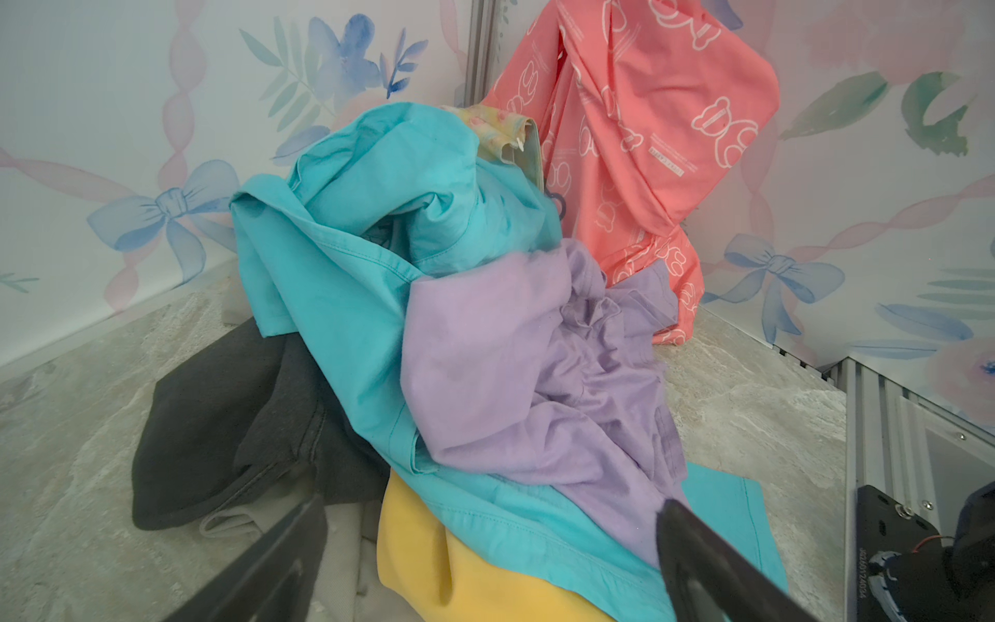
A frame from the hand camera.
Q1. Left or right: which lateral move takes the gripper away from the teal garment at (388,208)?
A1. right

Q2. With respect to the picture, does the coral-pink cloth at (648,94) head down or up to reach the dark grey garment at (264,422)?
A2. down

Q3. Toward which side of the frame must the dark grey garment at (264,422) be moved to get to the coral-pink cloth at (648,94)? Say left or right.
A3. right

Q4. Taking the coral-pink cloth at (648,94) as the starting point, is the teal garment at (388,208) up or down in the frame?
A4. down

